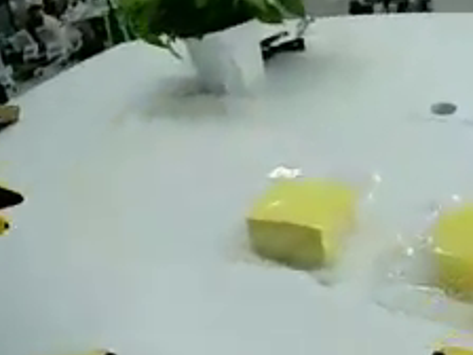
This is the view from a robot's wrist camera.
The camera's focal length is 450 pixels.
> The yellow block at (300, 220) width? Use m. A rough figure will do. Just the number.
0.10
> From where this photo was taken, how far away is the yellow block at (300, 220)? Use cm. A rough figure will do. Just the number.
40
